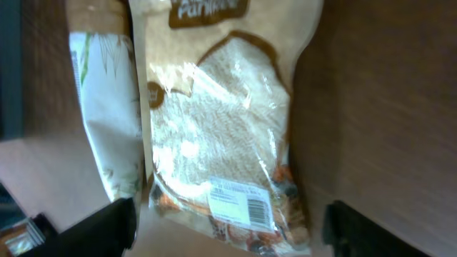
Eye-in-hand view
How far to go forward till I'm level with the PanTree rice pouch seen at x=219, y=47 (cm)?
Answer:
9.5
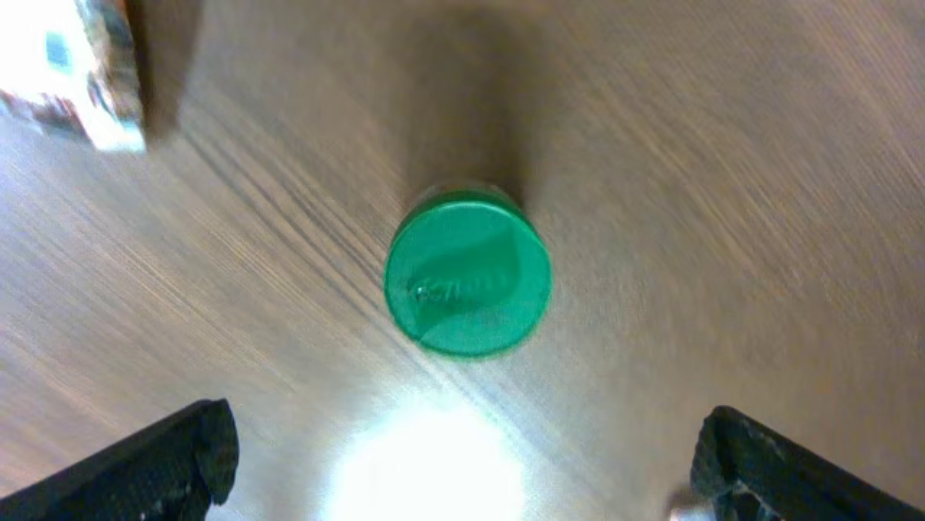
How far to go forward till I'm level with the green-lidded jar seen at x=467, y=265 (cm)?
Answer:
9.2
